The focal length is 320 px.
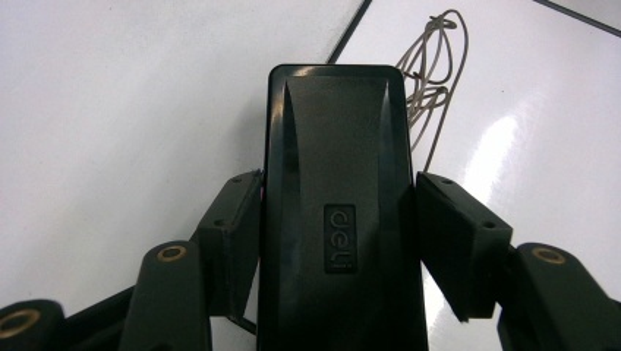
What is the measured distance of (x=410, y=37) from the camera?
161 mm

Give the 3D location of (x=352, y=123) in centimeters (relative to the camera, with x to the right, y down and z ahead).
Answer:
(1.2, -1.5, 9.3)

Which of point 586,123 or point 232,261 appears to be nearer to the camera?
point 232,261

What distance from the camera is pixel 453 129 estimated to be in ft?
0.484

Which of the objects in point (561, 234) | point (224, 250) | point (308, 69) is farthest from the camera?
point (561, 234)

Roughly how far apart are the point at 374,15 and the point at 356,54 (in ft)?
0.085

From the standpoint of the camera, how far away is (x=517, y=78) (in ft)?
0.513

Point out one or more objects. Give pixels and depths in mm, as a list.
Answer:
- scribble (431, 81): 154 mm
- eraser (337, 182): 88 mm

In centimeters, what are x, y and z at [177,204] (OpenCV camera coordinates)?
(-5.7, 1.2, 13.6)

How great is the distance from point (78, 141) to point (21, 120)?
2.9 cm

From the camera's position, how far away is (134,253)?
0.130m

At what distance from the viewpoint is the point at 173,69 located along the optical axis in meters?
0.154

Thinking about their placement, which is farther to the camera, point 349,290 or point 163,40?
point 163,40

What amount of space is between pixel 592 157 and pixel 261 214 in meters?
0.157

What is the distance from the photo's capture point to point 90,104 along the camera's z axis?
0.483ft

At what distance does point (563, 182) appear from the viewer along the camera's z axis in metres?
0.143

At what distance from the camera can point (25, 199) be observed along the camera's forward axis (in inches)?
5.30

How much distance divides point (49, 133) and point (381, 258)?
0.155 m
